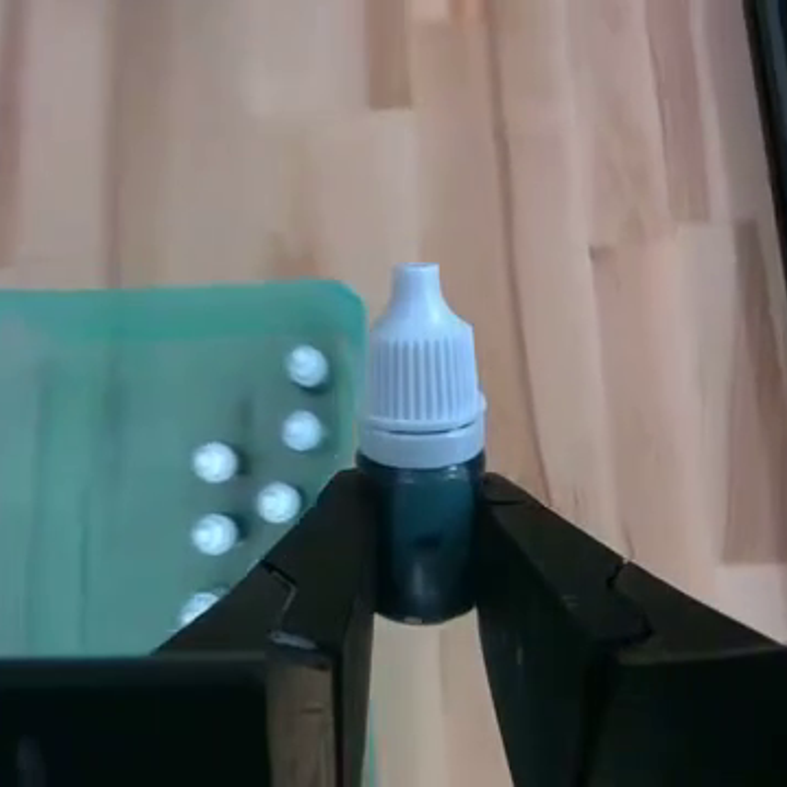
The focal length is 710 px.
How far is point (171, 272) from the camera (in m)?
0.378
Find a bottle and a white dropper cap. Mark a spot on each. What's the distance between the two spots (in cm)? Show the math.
Bottle: pixel (420, 457), depth: about 9.0 cm
White dropper cap: pixel (425, 403), depth: about 9.0 cm
Difference in the image plane: about 0.7 cm
Depth difference = 9.0 - 9.0 = 0.0 cm
Straight-line distance = sqrt(difference in the image plane^2 + depth difference^2) = sqrt(0.7^2 + 0.0^2) = 0.7 cm
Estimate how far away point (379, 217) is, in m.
0.377
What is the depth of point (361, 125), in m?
0.387
